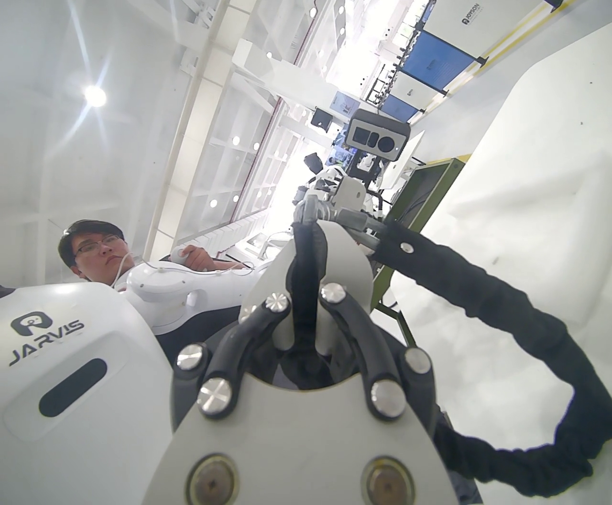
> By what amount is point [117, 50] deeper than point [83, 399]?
Approximately 2.85 metres.
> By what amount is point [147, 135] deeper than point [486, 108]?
Approximately 1.78 metres.
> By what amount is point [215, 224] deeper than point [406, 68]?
Approximately 2.68 metres.
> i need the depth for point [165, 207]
It's 5.09 metres away.
